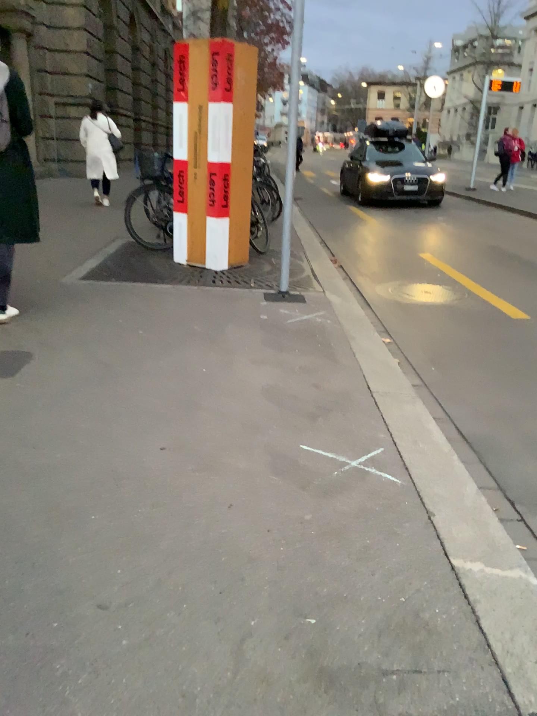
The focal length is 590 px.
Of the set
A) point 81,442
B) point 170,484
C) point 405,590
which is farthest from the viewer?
point 81,442

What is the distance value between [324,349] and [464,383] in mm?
855

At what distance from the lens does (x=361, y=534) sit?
1.94m

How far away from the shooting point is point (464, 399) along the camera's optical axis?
3.27 metres

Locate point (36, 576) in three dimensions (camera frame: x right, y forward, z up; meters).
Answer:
(-0.65, 1.67, -0.64)

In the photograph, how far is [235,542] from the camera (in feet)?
6.11

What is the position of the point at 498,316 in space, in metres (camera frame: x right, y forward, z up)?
(1.86, 4.80, 0.28)

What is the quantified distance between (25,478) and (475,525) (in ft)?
5.23

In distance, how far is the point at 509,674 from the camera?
1466 mm

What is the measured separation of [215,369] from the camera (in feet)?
10.7

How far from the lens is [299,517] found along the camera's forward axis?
2.01 m

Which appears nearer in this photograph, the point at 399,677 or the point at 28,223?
the point at 399,677

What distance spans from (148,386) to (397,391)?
1293mm

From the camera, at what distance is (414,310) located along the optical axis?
16.0 ft

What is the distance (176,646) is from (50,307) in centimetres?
315

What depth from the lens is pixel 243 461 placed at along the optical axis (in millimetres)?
2344

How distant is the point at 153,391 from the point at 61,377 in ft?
1.66

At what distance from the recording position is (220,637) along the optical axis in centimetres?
150

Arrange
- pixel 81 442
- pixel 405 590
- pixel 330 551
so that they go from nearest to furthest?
pixel 405 590, pixel 330 551, pixel 81 442

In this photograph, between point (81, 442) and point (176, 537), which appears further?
point (81, 442)

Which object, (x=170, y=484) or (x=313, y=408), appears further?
(x=313, y=408)

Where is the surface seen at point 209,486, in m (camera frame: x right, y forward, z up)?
(-0.21, 2.16, -0.50)

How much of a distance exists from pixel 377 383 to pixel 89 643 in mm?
2112
